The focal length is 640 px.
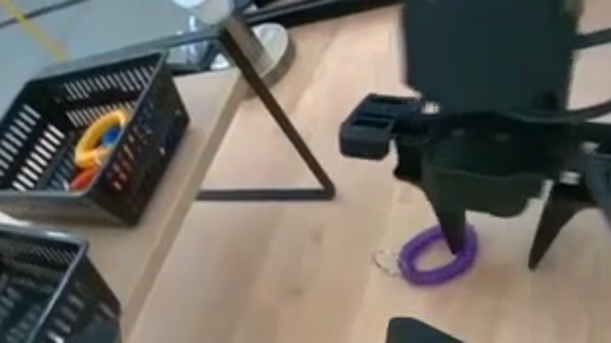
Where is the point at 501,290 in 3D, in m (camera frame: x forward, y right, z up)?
(0.426, 0.121, -0.076)

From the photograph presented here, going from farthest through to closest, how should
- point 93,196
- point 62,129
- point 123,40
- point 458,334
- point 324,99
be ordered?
point 123,40
point 324,99
point 62,129
point 458,334
point 93,196

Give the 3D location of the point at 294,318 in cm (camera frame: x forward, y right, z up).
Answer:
(47.9, -0.9, -11.1)

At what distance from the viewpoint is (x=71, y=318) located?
0.304 metres

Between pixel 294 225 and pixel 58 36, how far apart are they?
3168mm

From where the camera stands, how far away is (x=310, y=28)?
2.336 ft

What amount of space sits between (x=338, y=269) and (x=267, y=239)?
0.079 m

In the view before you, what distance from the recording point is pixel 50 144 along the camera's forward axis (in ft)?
1.552

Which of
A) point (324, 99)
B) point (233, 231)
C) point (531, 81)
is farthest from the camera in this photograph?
point (324, 99)

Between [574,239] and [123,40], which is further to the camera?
[123,40]

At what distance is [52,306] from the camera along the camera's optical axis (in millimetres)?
290

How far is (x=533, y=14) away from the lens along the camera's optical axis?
0.255m

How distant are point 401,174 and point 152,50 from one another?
0.561 feet

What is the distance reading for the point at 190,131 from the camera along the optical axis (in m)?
0.421

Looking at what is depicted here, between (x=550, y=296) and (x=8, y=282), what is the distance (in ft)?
1.150

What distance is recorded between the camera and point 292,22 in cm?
72.4

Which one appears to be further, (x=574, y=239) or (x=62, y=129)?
(x=62, y=129)

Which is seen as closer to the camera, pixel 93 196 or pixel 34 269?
pixel 93 196

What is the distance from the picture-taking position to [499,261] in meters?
0.440

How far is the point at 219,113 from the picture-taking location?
42.2 centimetres

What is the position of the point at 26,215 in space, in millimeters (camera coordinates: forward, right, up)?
(408, -189, -29)

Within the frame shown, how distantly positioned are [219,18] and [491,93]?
16.55 inches

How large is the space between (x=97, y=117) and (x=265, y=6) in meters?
0.343
